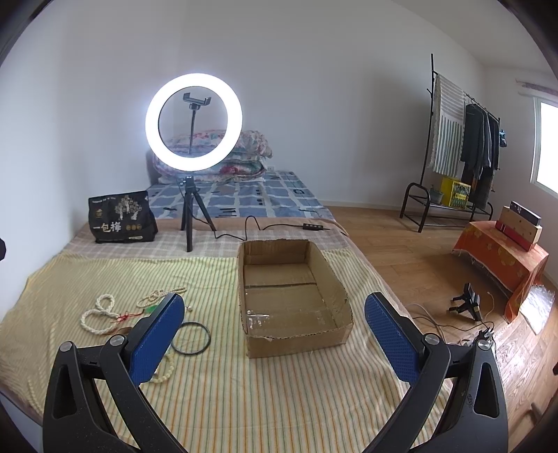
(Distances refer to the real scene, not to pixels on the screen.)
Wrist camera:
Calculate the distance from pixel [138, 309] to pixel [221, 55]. approximately 1.85 m
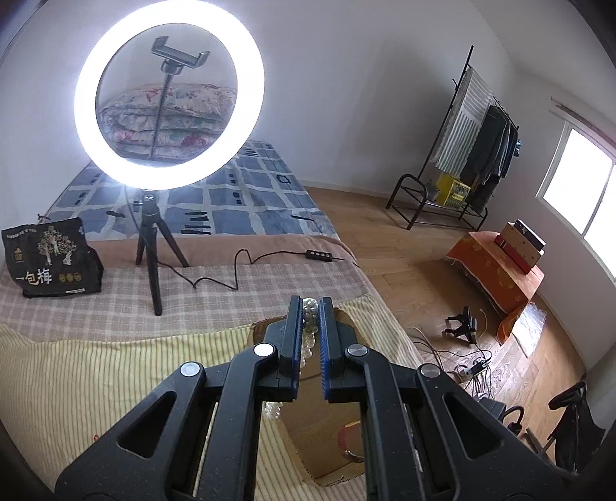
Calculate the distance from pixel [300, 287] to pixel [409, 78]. approximately 1.91 m
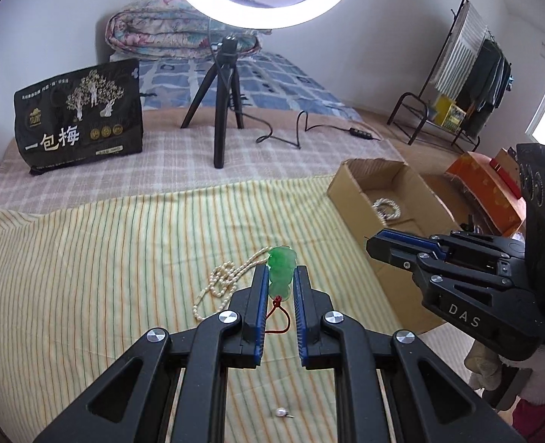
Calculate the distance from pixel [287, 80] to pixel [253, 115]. approximately 0.49 m
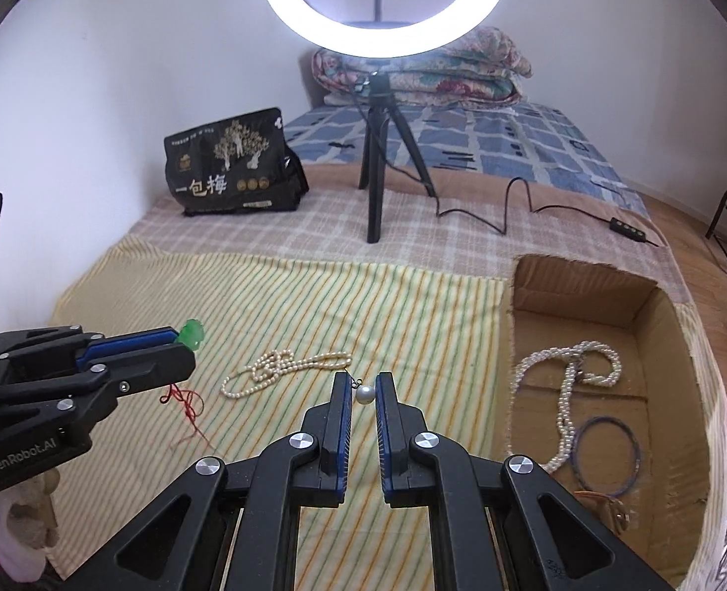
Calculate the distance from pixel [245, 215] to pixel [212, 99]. approximately 0.44 m
